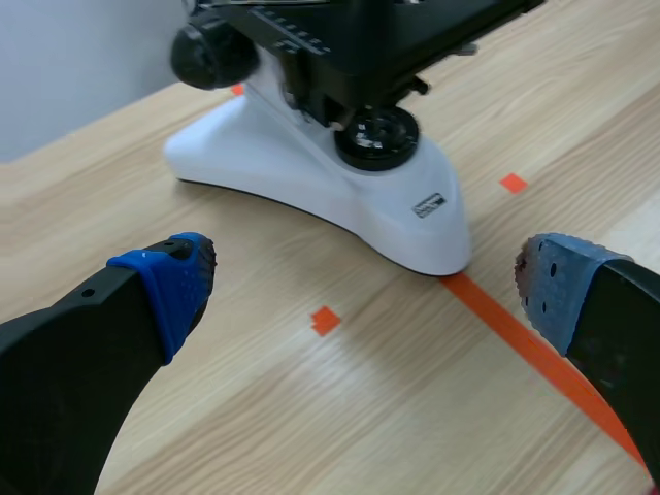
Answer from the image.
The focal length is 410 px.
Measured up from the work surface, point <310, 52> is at 17.8 centimetres.
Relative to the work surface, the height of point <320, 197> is 4.2 centimetres.
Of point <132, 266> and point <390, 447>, point <132, 266> is higher.
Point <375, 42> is 17.9 centimetres above the work surface.
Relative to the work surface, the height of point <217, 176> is 2.9 centimetres.
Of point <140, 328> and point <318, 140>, point <140, 328> is higher.
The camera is 28.3 centimetres above the work surface.
